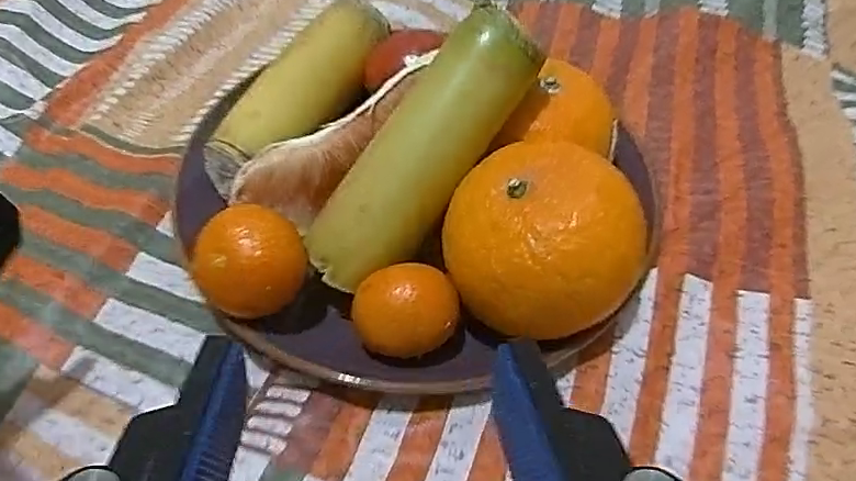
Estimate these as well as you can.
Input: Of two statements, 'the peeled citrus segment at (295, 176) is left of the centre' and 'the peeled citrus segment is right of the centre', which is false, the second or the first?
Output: the second
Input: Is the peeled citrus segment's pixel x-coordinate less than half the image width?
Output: yes
